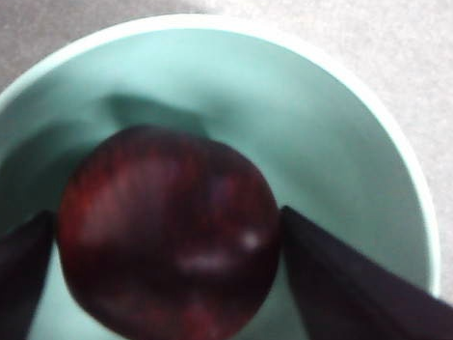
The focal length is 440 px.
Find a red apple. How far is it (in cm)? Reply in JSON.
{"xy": [168, 231], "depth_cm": 9.7}
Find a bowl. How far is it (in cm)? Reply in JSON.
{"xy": [239, 83], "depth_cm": 12.7}
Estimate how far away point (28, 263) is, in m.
0.102
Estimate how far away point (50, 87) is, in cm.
10.8
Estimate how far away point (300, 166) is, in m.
0.139
